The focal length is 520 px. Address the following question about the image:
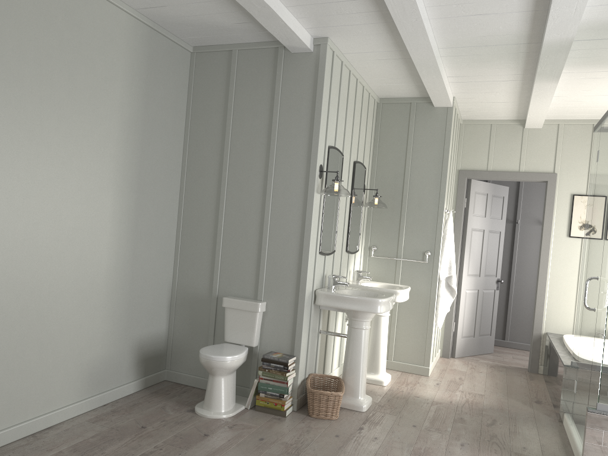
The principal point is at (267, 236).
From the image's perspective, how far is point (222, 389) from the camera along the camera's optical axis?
3726mm

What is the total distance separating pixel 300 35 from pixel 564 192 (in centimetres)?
371

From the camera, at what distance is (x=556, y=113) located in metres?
5.44

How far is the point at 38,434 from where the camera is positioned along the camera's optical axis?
3.14 metres

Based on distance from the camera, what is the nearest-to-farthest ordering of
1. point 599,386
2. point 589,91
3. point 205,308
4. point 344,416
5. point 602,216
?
point 599,386, point 602,216, point 344,416, point 205,308, point 589,91

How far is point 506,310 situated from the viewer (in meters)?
7.08

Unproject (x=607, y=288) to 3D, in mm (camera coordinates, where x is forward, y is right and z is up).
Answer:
(3096, 2008, -307)

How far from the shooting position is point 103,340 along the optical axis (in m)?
3.66

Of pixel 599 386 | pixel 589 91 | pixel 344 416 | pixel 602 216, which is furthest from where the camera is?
pixel 589 91

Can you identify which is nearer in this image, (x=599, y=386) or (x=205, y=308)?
(x=599, y=386)

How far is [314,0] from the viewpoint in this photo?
325 cm

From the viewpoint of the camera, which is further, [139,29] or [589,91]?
[589,91]

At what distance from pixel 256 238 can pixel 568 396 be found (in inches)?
109

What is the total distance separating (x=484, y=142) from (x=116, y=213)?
434cm

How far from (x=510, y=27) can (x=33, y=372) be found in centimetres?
369

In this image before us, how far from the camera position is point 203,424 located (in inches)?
138

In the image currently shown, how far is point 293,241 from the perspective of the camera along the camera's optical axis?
13.0 feet

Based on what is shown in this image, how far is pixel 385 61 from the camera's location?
4.28 m

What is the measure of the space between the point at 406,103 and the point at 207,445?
3852 mm

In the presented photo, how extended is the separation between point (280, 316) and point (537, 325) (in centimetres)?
337

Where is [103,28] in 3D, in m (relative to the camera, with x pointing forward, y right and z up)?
(3.40, -1.06, 1.34)

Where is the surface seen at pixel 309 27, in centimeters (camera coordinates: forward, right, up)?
(370, 30, 147)

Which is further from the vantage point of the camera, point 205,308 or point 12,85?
point 205,308
